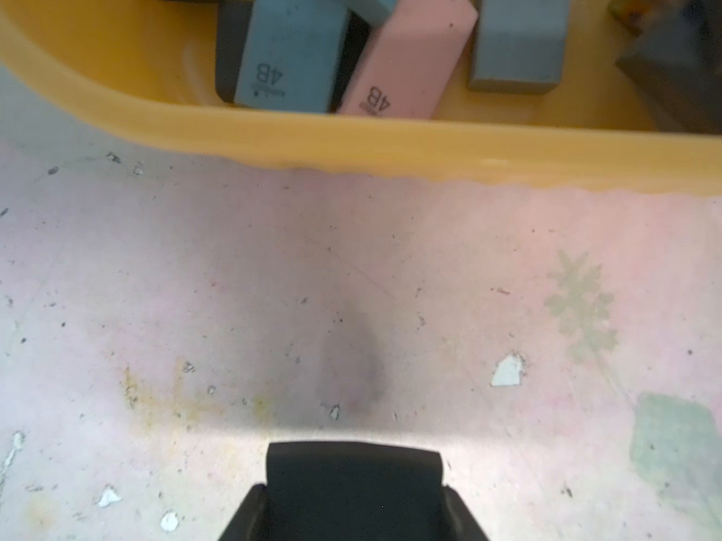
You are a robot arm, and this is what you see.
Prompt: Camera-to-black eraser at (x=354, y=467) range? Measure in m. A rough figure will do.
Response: about 0.09 metres

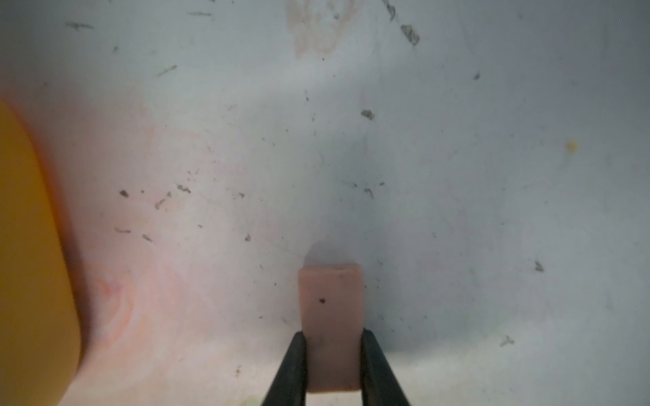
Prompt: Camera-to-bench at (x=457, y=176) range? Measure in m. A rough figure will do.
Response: about 0.09 metres

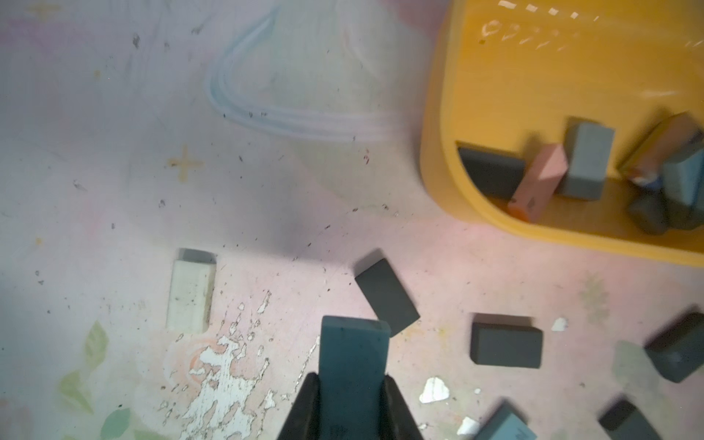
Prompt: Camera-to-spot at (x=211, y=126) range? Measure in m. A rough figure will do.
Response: about 0.17 metres

